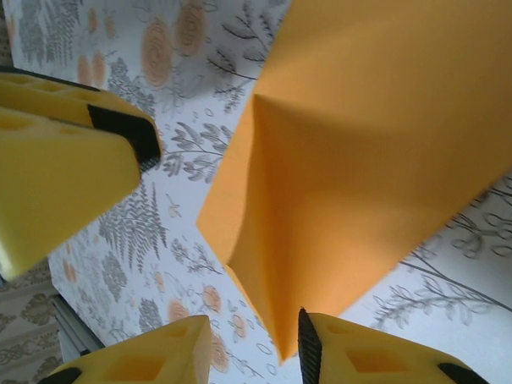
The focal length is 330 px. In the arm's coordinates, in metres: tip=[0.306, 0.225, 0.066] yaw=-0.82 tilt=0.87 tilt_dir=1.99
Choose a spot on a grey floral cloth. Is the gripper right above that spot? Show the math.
Grey floral cloth: at (184, 59)
Where the gripper would land: (357, 276)
Error right in the image ≈ -0.115 m
Error up in the image ≈ 0.100 m
Image right, in the arm's axes = (cos(yaw), sin(yaw)) = (cos(-0.82), sin(-0.82)) = (0.682, -0.731)
Image up, in the arm's axes = (-sin(yaw), cos(yaw)) = (0.731, 0.682)
Move = error right * image right + error up * image up = -0.115 * (0.682, -0.731) + 0.100 * (0.731, 0.682) = (-0.005, 0.152) m
Goal = tip + move = (0.306, 0.225) + (-0.005, 0.152) = (0.301, 0.377) m
Length of the move = sqrt((-0.005)^2 + 0.152^2) = 0.152 m
Lined up (within 0.02 m)? 0.152 >= 0.02, so no
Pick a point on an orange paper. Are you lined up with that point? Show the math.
Orange paper: at (381, 118)
Where the gripper would land: (357, 276)
Error right in the image ≈ 0.007 m
Error up in the image ≈ 0.059 m
Image right, in the arm's axes = (cos(yaw), sin(yaw)) = (cos(-0.82), sin(-0.82)) = (0.682, -0.731)
Image up, in the arm's axes = (-sin(yaw), cos(yaw)) = (0.731, 0.682)
Move = error right * image right + error up * image up = 0.007 * (0.682, -0.731) + 0.059 * (0.731, 0.682) = (0.048, 0.035) m
Goal = tip + move = (0.306, 0.225) + (0.048, 0.035) = (0.354, 0.260) m
Length of the move = sqrt(0.048^2 + 0.035^2) = 0.059 m
Lined up (within 0.02 m)? 0.059 >= 0.02, so no
